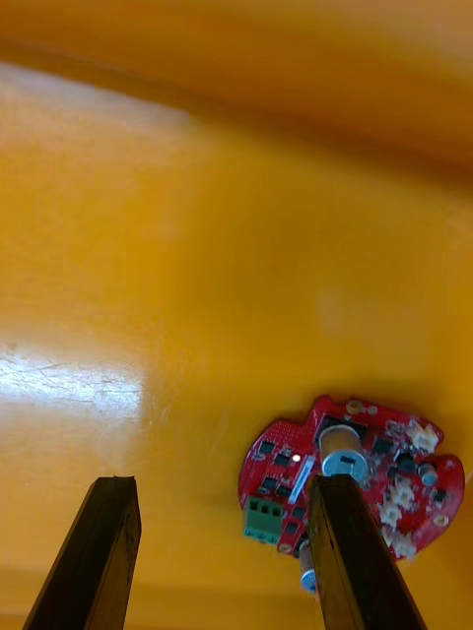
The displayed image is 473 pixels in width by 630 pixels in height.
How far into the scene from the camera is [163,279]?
5.06 inches

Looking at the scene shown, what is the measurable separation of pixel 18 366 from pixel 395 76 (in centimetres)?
15.4

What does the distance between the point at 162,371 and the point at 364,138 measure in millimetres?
102

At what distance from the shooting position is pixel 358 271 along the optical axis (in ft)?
0.427

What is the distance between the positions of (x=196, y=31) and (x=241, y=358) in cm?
10.2

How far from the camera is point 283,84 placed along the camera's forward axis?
4.21 inches

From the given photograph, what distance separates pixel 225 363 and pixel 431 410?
0.087 m

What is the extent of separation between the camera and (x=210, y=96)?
0.352 feet

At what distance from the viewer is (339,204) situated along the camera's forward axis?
0.396 feet

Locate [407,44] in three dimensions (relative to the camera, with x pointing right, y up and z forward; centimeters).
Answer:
(4.9, 7.1, 10.4)

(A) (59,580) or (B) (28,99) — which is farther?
(B) (28,99)

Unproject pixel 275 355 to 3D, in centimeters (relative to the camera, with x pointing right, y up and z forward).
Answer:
(1.8, -1.8, 14.2)

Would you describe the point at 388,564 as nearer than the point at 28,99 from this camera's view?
Yes

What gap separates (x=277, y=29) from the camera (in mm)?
102

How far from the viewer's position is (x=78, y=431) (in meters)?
0.153

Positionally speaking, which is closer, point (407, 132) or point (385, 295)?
point (407, 132)

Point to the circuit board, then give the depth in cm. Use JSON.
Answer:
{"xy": [394, 472], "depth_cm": 15.1}

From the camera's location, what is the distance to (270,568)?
0.637ft
